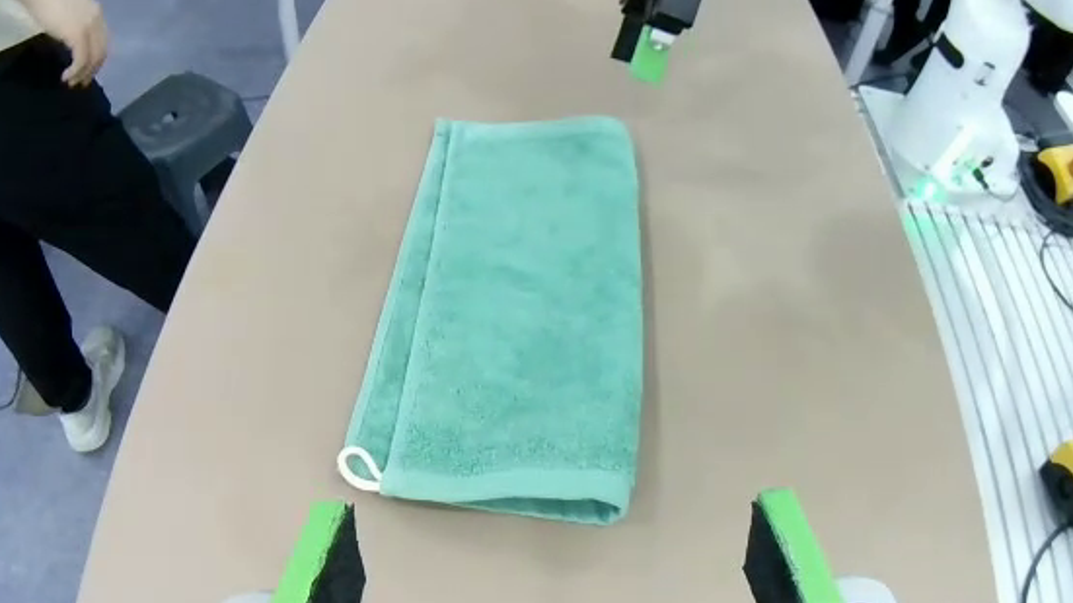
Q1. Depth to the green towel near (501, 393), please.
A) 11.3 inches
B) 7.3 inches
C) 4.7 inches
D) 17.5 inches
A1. D)

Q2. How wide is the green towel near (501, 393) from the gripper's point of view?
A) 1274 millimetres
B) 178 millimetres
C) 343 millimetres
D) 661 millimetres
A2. B)

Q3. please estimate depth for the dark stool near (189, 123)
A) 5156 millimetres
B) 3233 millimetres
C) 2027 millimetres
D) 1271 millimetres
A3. D)

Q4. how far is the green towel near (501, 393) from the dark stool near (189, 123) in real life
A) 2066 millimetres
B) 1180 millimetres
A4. B)

